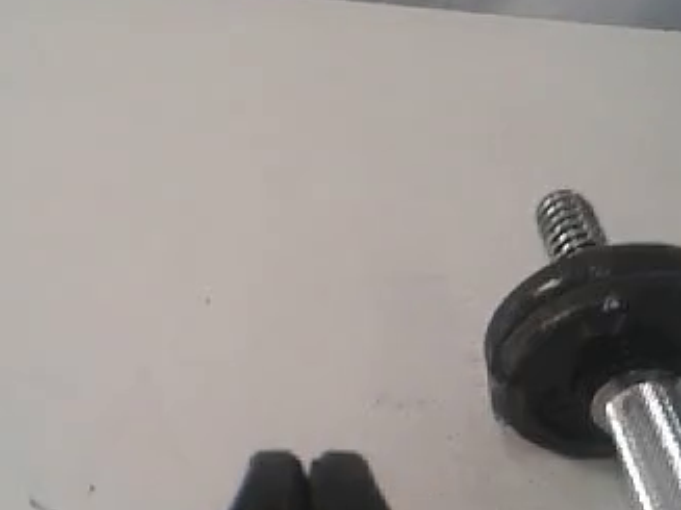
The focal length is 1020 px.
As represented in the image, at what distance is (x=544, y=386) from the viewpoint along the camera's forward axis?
0.35m

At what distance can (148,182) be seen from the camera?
19.32 inches

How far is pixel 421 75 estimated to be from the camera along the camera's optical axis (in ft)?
2.09

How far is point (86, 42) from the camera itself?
0.60 metres

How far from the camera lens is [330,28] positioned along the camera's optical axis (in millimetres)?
679

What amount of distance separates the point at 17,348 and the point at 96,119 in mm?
181

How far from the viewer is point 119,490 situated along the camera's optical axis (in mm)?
339

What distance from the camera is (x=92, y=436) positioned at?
14.00 inches

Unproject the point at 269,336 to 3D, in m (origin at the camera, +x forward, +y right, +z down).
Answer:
(0.412, -0.029, 0.033)

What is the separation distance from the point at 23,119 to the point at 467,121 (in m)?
0.25

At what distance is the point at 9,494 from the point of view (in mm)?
331

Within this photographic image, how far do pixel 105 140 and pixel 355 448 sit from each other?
0.23 meters

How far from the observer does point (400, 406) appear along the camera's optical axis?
0.39 meters

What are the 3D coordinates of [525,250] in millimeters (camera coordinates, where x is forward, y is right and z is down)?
(493, 88, -2)

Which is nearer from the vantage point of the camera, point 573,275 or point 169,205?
point 573,275

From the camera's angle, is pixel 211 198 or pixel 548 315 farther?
pixel 211 198

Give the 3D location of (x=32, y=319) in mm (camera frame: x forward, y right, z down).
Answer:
(399, -121, 25)

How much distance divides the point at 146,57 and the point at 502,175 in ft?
0.72

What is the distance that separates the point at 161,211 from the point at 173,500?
0.17 meters

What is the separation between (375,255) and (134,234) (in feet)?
0.36

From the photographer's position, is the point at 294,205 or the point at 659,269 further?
the point at 294,205
